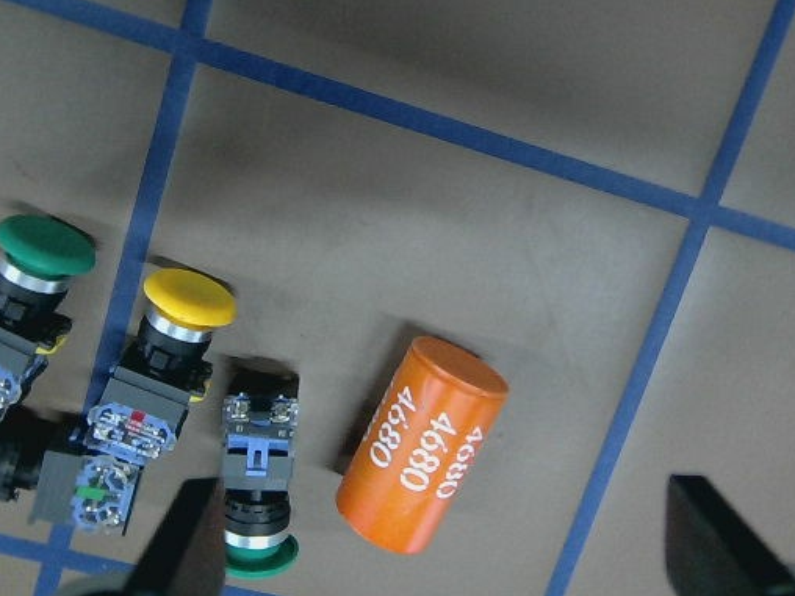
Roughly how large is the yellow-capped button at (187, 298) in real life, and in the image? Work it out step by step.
Physical size: about 3.8 cm
Edge pixels: (147, 278), (232, 321)
Apparent size = sqrt((232 - 147)^2 + (321 - 278)^2) = 95 px
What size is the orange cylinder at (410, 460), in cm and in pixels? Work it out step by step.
Physical size: about 8.7 cm
Edge pixels: (370, 540), (467, 352)
Apparent size = sqrt((467 - 370)^2 + (540 - 352)^2) = 212 px
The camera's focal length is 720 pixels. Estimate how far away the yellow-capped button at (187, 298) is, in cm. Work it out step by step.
Distance from the camera = focal length * physical size / apparent size = 720 * 3.8 / 95 = 28.8 cm
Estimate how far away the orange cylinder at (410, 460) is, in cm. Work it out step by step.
Distance from the camera = focal length * physical size / apparent size = 720 * 8.7 / 212 = 29.5 cm
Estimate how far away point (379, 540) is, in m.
0.300
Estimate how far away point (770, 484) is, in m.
0.362
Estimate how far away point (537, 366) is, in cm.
33.8
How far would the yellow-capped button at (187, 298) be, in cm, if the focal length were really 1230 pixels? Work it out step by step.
Distance from the camera = focal length * physical size / apparent size = 1230 * 3.8 / 95 = 49.2 cm
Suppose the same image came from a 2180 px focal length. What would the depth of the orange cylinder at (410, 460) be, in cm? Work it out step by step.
Distance from the camera = focal length * physical size / apparent size = 2180 * 8.7 / 212 = 89.5 cm
